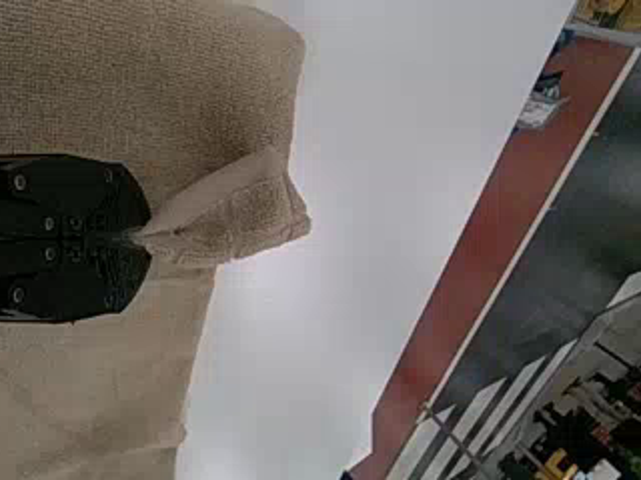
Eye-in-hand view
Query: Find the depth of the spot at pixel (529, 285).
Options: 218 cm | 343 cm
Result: 343 cm
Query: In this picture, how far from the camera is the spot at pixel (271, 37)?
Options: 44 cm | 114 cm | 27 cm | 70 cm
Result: 27 cm
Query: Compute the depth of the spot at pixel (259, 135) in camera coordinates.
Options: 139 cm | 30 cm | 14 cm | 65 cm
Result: 30 cm
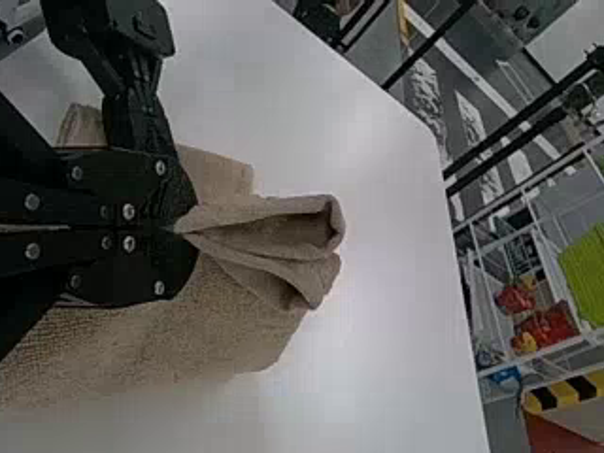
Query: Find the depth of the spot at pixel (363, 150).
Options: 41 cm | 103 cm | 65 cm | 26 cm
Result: 65 cm
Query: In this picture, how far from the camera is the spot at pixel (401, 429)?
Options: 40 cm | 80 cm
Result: 40 cm
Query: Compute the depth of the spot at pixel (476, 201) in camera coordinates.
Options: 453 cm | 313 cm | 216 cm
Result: 313 cm
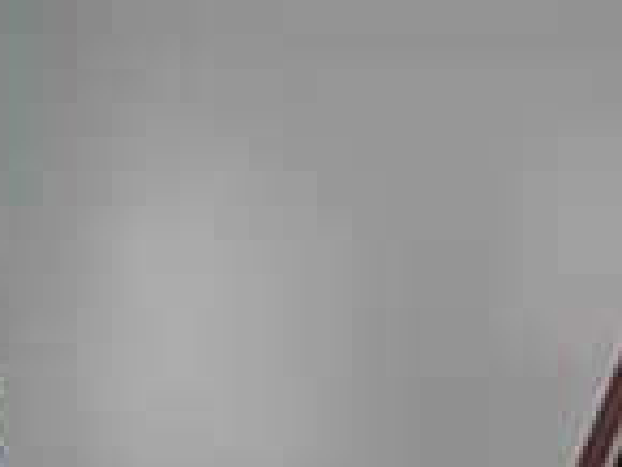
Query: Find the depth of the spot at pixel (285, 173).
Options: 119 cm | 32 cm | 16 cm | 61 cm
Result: 32 cm
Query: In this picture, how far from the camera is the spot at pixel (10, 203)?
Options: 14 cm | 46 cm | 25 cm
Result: 25 cm
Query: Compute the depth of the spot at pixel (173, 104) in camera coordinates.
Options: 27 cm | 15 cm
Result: 27 cm
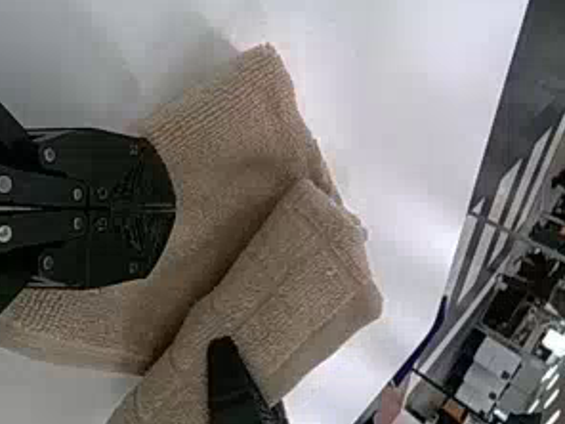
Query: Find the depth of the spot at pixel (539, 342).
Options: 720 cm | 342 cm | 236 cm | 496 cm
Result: 720 cm
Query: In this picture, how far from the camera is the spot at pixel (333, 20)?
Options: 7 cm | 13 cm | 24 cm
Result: 24 cm
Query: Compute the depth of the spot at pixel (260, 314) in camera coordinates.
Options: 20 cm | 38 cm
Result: 20 cm
